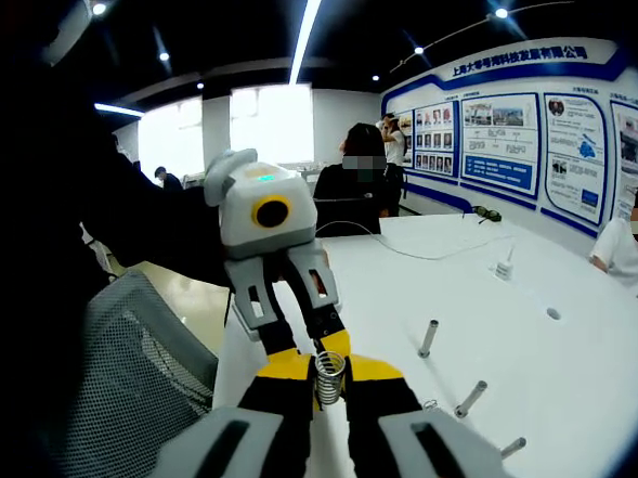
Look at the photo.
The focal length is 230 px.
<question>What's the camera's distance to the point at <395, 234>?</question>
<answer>Approximately 688 mm</answer>
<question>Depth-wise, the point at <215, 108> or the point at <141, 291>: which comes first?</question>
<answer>The point at <141, 291></answer>
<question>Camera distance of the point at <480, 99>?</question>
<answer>Approximately 1751 mm</answer>
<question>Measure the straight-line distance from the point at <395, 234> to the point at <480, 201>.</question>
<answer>Approximately 2249 mm</answer>
